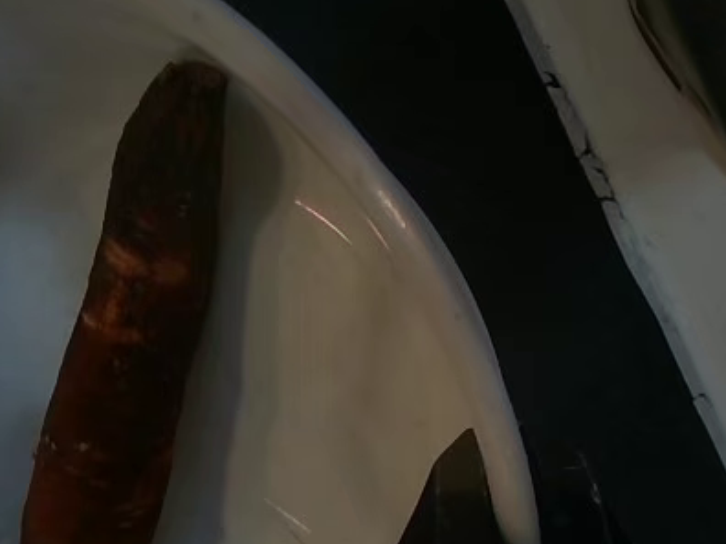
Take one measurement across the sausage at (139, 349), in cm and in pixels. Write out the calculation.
True span ≈ 2.0 cm
Opposite edges: (74, 331), (189, 363)
Span in the image = √((189 - 74)² + (363 - 331)²) = 119 px
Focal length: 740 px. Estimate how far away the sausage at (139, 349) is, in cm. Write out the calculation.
Distance from the camera = focal length × true span / span in the image = 740 × 2.0 / 119 = 12.4 cm
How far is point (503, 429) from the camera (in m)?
0.078
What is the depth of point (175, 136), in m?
0.108
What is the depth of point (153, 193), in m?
0.110
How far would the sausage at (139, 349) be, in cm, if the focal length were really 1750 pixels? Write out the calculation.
Distance from the camera = focal length × true span / span in the image = 1750 × 2.0 / 119 = 29.4 cm
